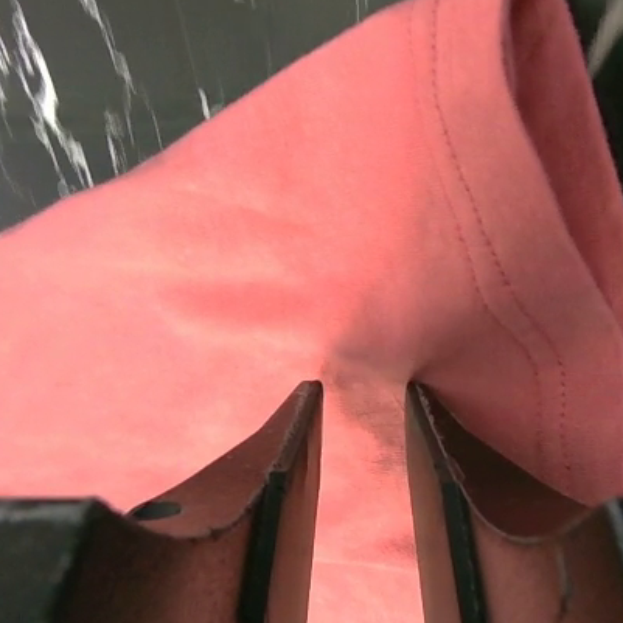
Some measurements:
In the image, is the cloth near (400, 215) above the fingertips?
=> yes
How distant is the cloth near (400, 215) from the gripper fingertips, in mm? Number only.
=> 47
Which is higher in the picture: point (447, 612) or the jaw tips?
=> the jaw tips
